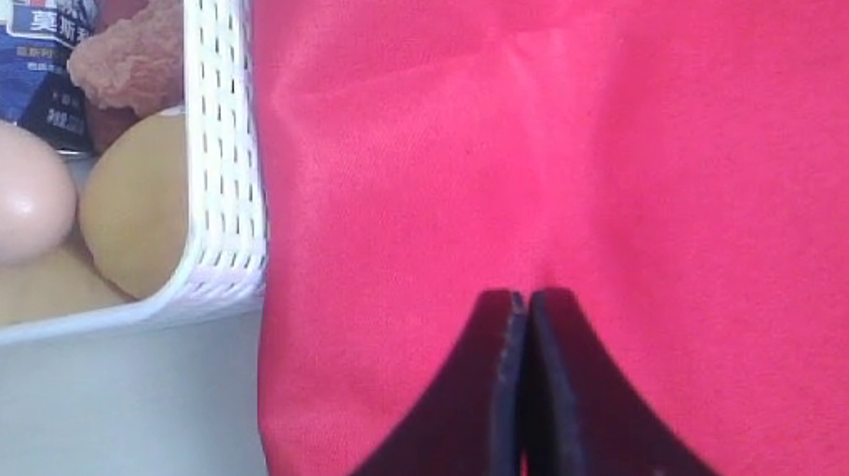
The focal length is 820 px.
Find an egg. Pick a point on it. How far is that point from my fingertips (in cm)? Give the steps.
Where the fingertips would meet: at (532, 353), depth ~ 12.0 cm
Egg: at (32, 187), depth ~ 23.9 cm
Ahead = object depth - fingertip depth = 23.9 - 12.0 = 11.9 cm
Right of the fingertips ~ -14.2 cm
Down from the fingertips ~ -1.5 cm
Straight-line distance = sqrt(ahead**2 + right**2 + down**2) = sqrt(11.9**2 + (-14.2)**2 + (-1.5)**2) = 18.6 cm
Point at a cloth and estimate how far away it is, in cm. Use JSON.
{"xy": [679, 37], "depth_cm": 26.5}
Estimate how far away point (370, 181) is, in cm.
23.6
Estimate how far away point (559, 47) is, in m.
0.270
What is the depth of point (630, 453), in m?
0.076
